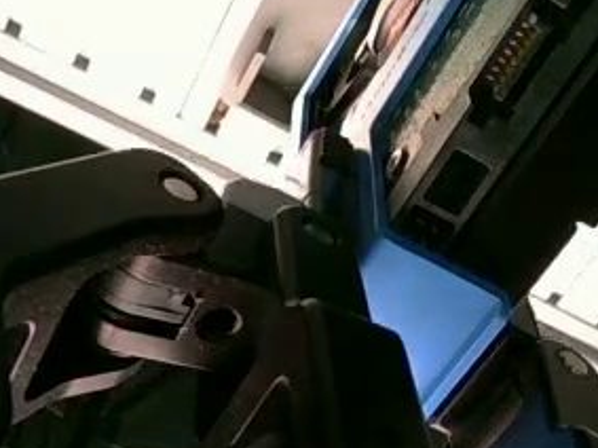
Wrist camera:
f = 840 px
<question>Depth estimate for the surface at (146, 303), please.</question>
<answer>0.107 metres.</answer>
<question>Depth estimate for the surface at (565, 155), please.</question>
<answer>0.120 metres.</answer>
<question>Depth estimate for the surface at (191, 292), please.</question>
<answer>0.109 metres.</answer>
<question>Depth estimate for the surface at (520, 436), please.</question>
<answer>0.115 metres.</answer>
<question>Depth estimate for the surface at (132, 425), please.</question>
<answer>1.637 metres.</answer>
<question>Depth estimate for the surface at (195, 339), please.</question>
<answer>0.111 metres.</answer>
